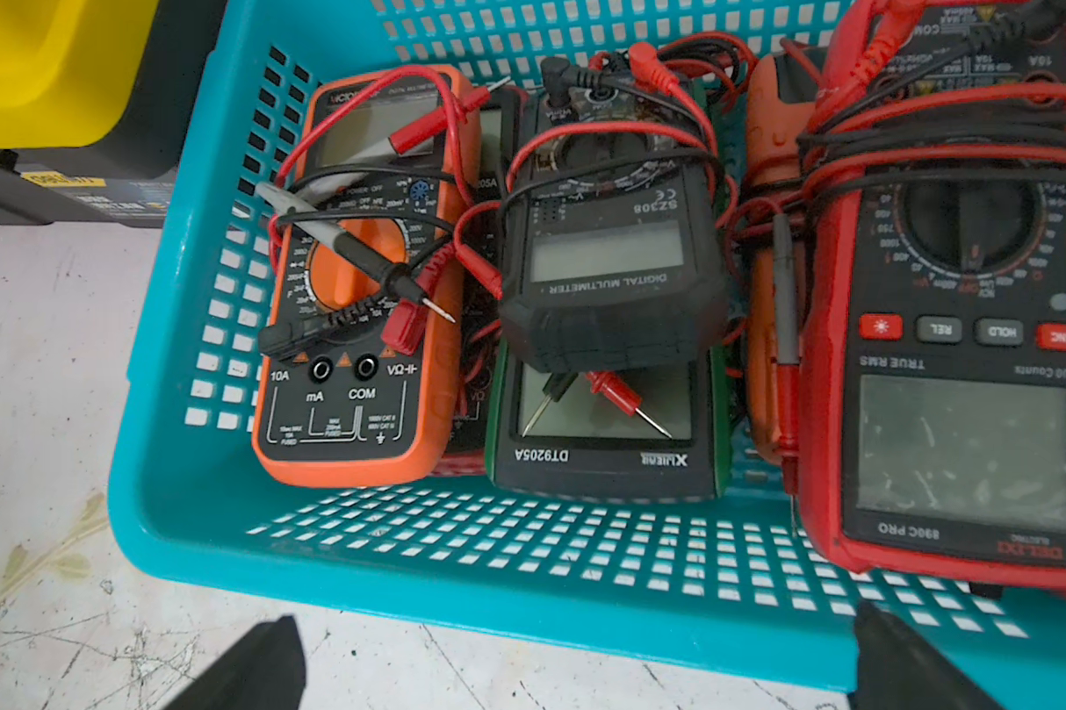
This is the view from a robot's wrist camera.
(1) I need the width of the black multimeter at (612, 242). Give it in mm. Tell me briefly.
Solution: Roughly 66 mm.
